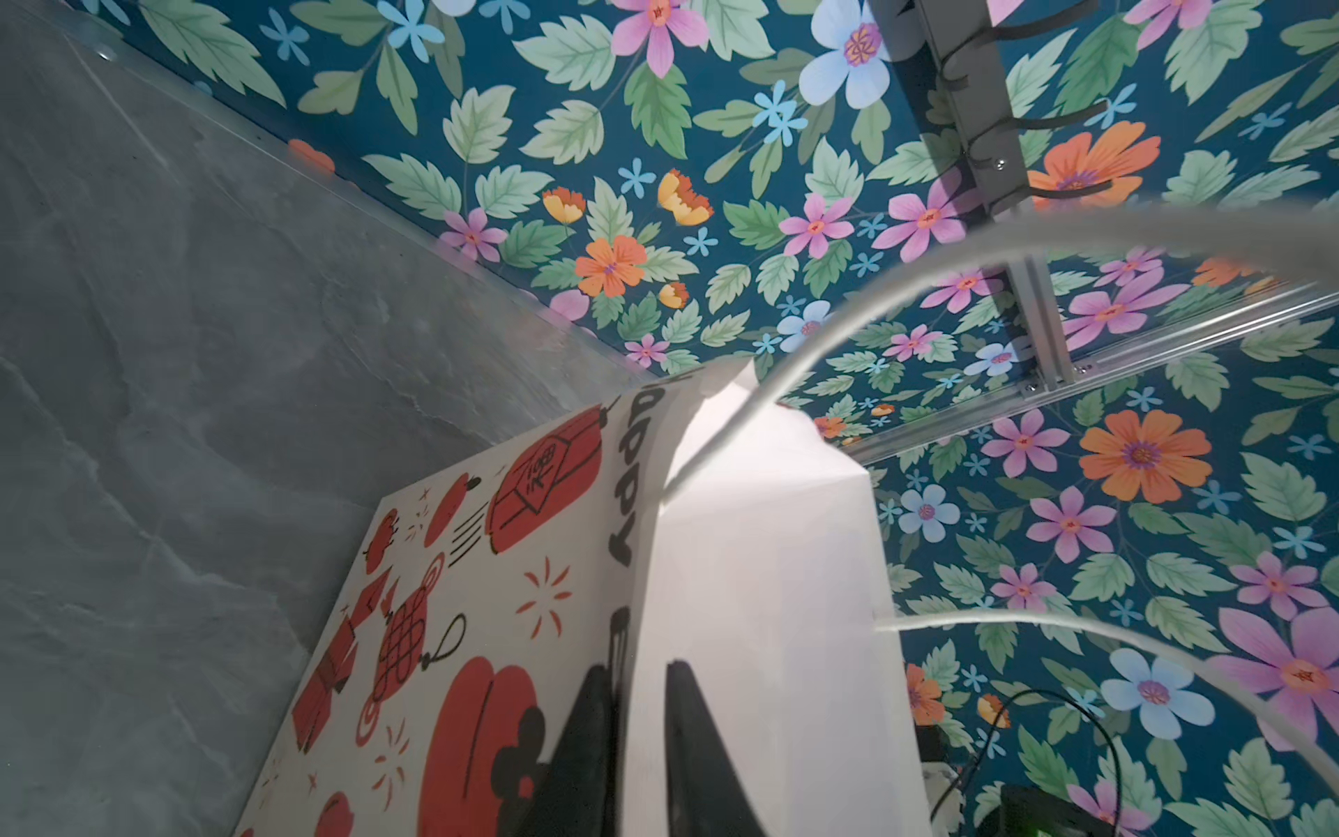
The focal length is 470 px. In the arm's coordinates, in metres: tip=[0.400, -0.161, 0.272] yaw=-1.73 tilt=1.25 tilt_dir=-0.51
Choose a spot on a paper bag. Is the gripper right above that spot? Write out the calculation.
Paper bag: at (532, 550)
Spot straight below the gripper: (339, 744)
Gap right in the image ~ -0.006 m, after correcting for the viewing angle (in raw pixels, the point is right of the landing spot)
Gap up in the image ~ 0.038 m
Image right, in the arm's axes = (cos(yaw), sin(yaw)) = (cos(-1.73), sin(-1.73)) = (-0.159, -0.987)
Image up, in the arm's axes = (-sin(yaw), cos(yaw)) = (0.987, -0.159)
Move = gap right * image right + gap up * image up = -0.006 * (-0.159, -0.987) + 0.038 * (0.987, -0.159) = (0.038, 0.000) m
New position = tip + move = (0.400, -0.161) + (0.038, 0.000) = (0.438, -0.161) m
Distance to move = sqrt(0.038**2 + 0.000**2) = 0.038 m
Lined up (within 0.02 m)? 0.038 >= 0.02, so no
